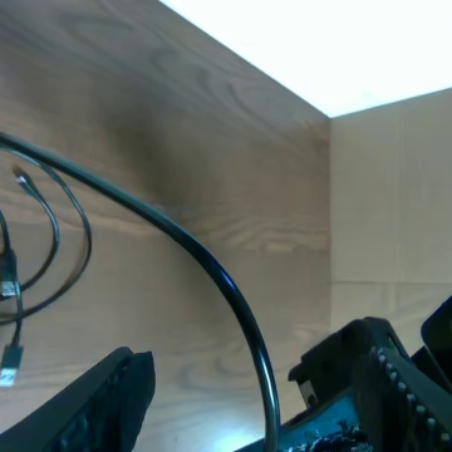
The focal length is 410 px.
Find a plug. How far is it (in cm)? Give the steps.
Location: (14, 350)
Edges: (5, 386), (14, 345)
Apparent size = √((14 − 5)² + (386 − 345)²) = 42 px
Real size ≈ 4.0 cm
Distance = focal length × real size / apparent size = 410 × 4.0 / 42 = 39.0 cm
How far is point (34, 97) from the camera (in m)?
0.447
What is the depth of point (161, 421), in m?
0.558
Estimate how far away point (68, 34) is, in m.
0.483
